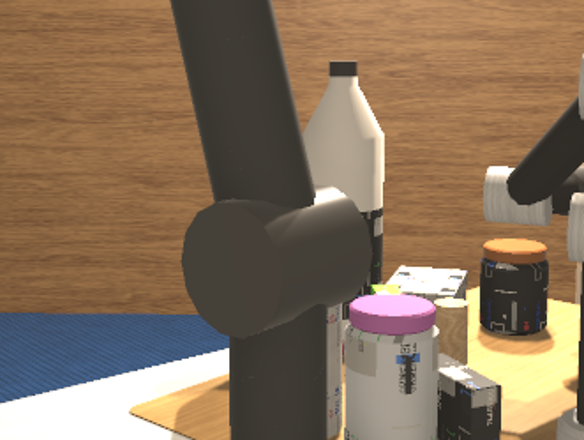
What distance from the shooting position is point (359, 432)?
0.771 m

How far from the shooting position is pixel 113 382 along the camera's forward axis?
1.004m

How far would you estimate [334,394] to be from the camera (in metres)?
0.846

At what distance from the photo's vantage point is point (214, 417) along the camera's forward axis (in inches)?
35.72

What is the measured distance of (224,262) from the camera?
66.5 centimetres

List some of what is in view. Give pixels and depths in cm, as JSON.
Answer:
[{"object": "box", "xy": [468, 423], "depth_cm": 75.9}, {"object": "cylinder", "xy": [452, 327], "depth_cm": 101.9}, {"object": "jar", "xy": [392, 387], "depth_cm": 75.3}]

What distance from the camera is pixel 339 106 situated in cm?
103.8

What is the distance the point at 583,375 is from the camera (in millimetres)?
785

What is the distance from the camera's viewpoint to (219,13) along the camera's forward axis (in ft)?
2.185
